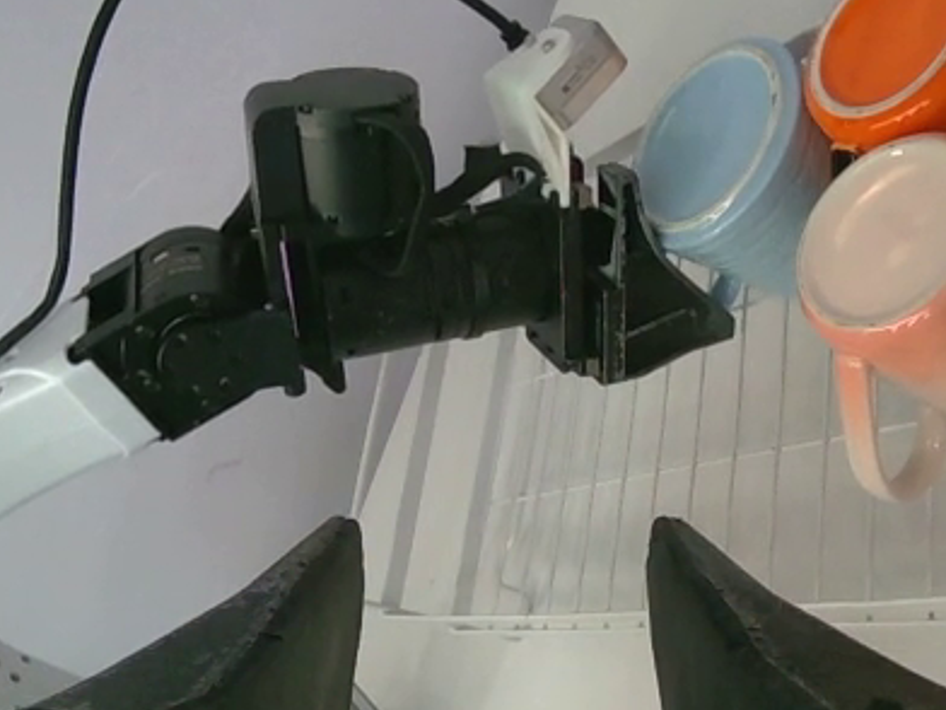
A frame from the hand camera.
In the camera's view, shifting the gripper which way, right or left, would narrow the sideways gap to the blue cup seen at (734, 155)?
right
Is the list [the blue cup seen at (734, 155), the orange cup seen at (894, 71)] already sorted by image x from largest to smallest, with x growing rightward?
no
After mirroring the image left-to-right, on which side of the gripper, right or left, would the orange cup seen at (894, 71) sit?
left
